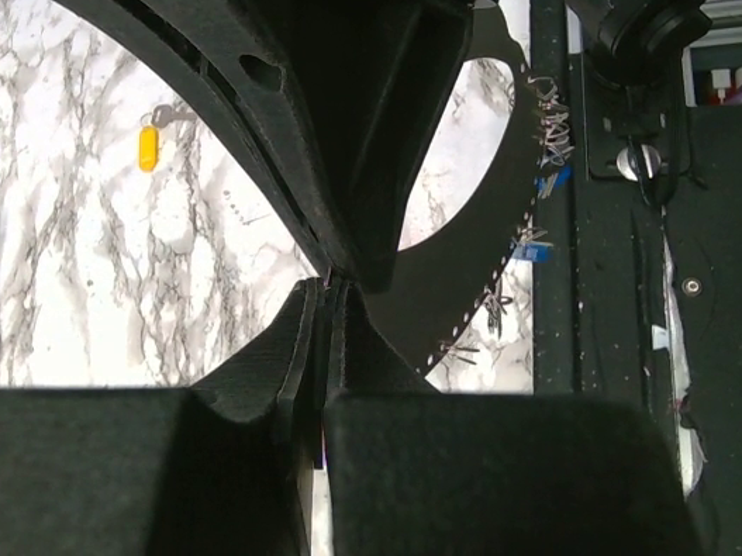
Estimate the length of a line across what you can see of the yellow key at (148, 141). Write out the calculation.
Actual span ≈ 4.9 cm
Endpoints: (148, 125), (148, 171)
Span in the image = 171 - 125 = 46 px
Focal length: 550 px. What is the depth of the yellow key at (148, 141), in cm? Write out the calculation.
Distance from the camera = focal length · actual span / span in the image = 550 · 4.9 / 46 = 58.6 cm
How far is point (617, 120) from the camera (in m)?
0.423
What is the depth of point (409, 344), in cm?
19.4
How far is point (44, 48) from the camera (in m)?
0.650
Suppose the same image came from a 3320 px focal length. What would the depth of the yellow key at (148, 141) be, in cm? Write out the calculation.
Distance from the camera = focal length · actual span / span in the image = 3320 · 4.9 / 46 = 353.7 cm
